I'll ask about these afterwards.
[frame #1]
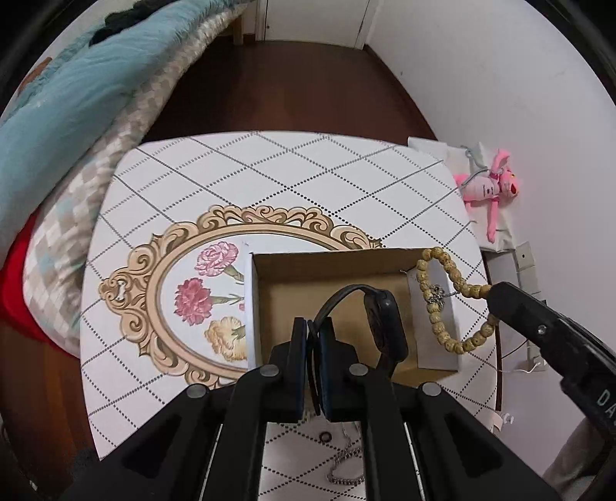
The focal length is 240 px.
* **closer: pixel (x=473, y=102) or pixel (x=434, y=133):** pixel (x=473, y=102)
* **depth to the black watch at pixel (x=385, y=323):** 10 cm
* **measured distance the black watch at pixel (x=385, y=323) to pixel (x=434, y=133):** 124 cm
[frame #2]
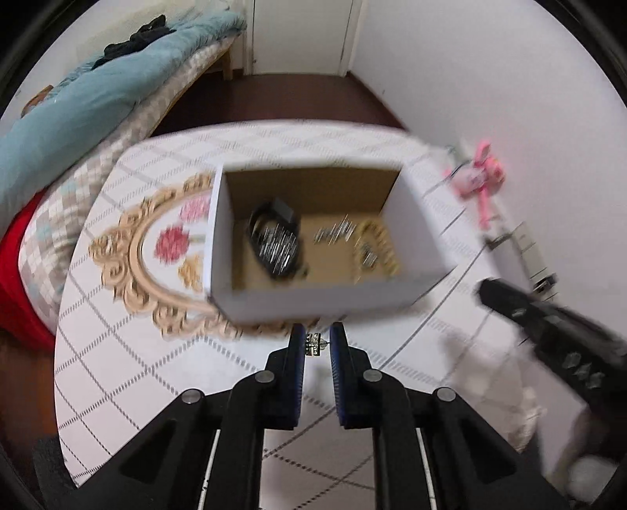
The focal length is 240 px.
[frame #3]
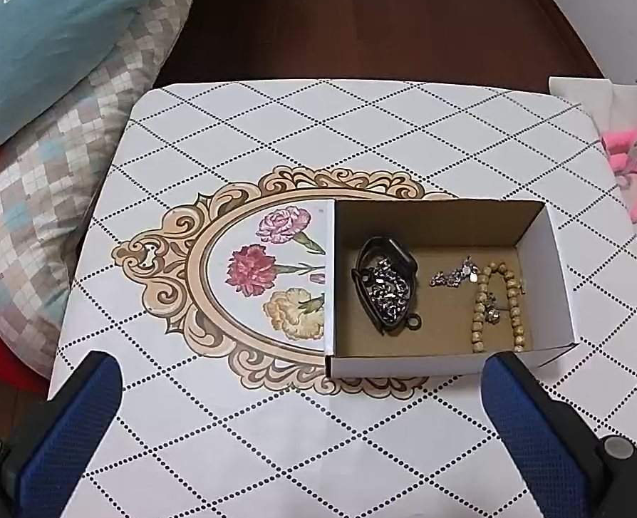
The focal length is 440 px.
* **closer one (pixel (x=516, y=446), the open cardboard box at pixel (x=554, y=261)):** pixel (x=516, y=446)
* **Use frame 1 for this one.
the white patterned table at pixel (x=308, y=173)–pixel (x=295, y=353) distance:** 25 cm
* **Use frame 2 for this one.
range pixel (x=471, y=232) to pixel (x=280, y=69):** 219 cm
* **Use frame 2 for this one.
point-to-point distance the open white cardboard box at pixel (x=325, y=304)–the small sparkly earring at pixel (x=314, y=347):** 6 cm
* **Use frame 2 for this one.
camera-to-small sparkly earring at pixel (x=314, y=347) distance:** 12 cm
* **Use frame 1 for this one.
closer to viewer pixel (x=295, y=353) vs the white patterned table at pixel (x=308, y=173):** pixel (x=295, y=353)
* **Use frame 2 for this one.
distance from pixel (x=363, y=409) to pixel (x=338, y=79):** 235 cm
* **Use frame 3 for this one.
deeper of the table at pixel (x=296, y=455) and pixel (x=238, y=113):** pixel (x=238, y=113)
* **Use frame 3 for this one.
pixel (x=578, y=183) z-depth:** 40 cm
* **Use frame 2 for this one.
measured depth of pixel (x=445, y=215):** 29 cm
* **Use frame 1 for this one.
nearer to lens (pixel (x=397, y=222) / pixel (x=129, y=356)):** pixel (x=129, y=356)
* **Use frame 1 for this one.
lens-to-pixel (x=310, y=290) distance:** 24 cm
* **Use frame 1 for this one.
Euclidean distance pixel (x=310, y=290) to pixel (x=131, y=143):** 42 cm
